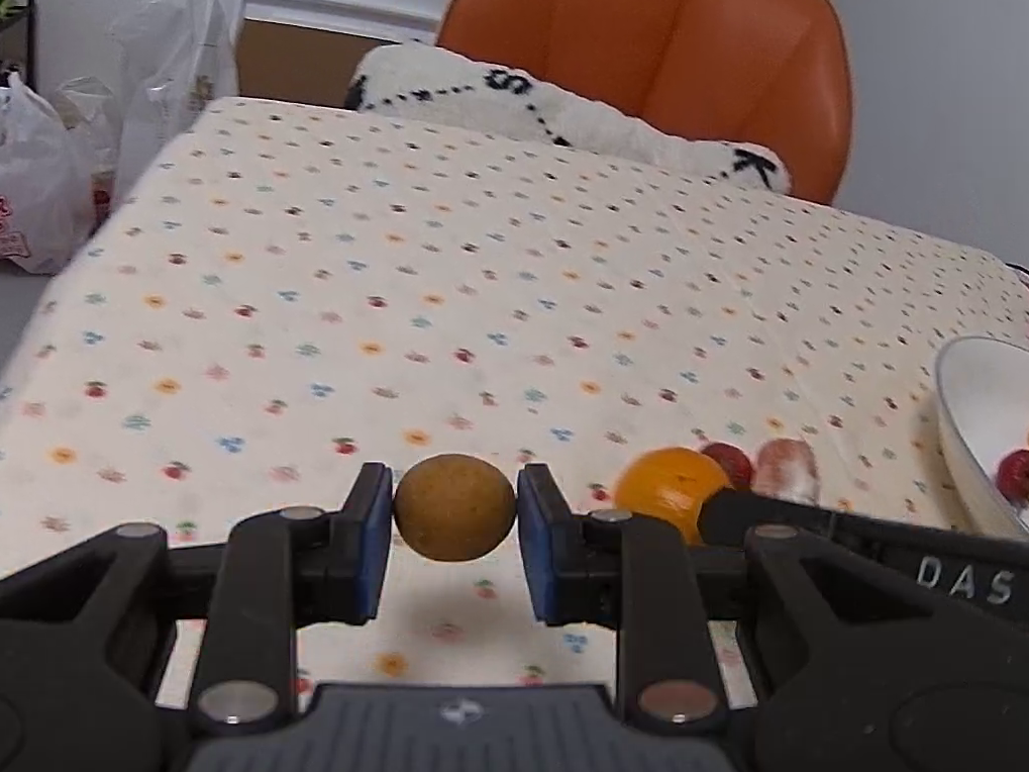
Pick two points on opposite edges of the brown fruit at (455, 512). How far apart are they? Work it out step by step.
Actual size ~ 2.2 cm
Edge pixels: (455, 454), (455, 562)
Size in pixels = 562 - 454 = 108 px
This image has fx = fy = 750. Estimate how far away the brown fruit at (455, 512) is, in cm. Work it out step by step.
Distance = focal length * actual size / size in pixels = 750 * 2.2 / 108 = 15.3 cm
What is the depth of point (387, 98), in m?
0.773
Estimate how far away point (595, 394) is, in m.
0.304
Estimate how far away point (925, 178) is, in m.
1.295
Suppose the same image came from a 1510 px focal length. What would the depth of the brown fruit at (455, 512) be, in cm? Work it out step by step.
Distance = focal length * actual size / size in pixels = 1510 * 2.2 / 108 = 30.8 cm
